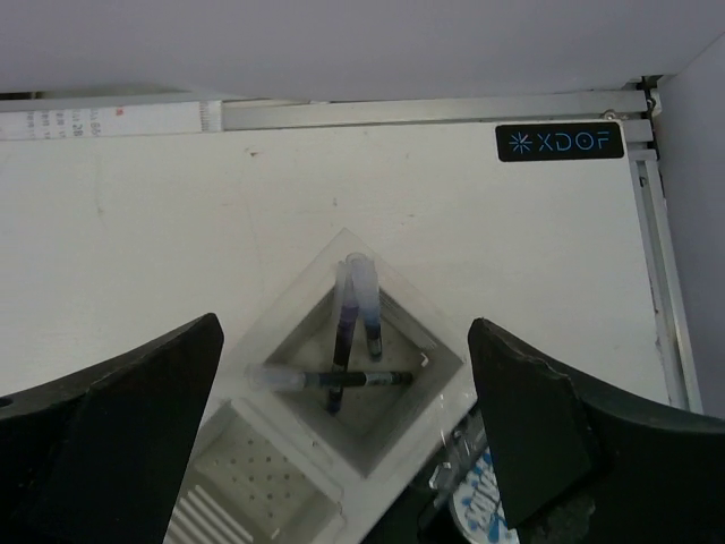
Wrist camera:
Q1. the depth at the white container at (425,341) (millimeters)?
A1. 236

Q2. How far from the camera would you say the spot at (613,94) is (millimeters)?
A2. 412

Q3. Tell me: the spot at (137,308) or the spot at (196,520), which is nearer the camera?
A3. spot at (196,520)

